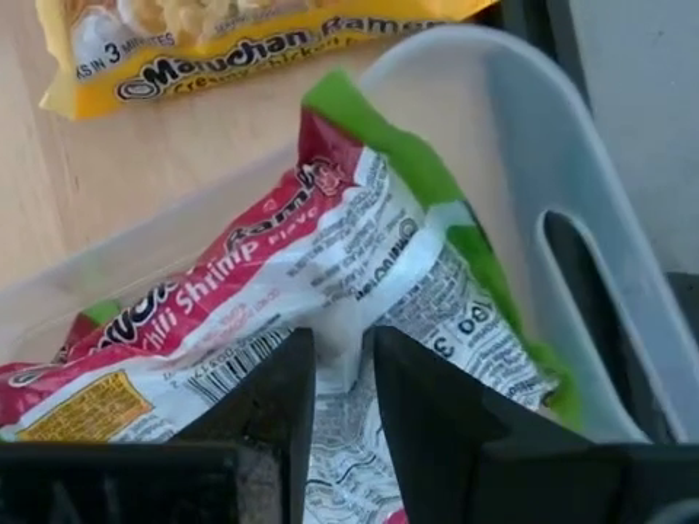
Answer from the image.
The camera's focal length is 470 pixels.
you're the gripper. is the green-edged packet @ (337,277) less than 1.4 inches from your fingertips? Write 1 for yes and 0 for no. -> 1
